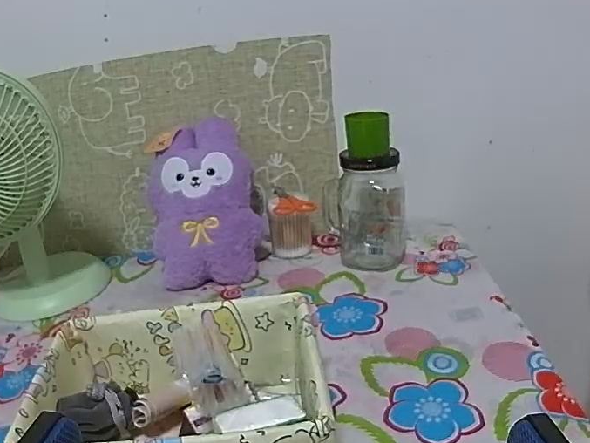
(1) Where should a highlight box go to cover the purple plush toy, right or left?
Solution: left
(2) After exchanging the two side halves of this picture, would the right half contain the purple plush toy?
Solution: yes
